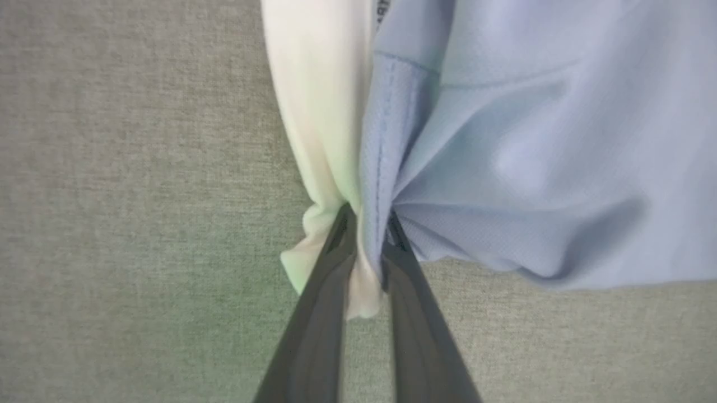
* **measured depth of the spot at pixel x=406, y=258:** 3 inches
* **straight-line distance the spot at pixel x=300, y=69 to the spot at pixel x=406, y=258:** 3 inches
* **the spot at pixel x=257, y=146 depth:** 4 inches
* **spatial distance the spot at pixel x=338, y=155 to the spot at pixel x=257, y=146:** 1 inch
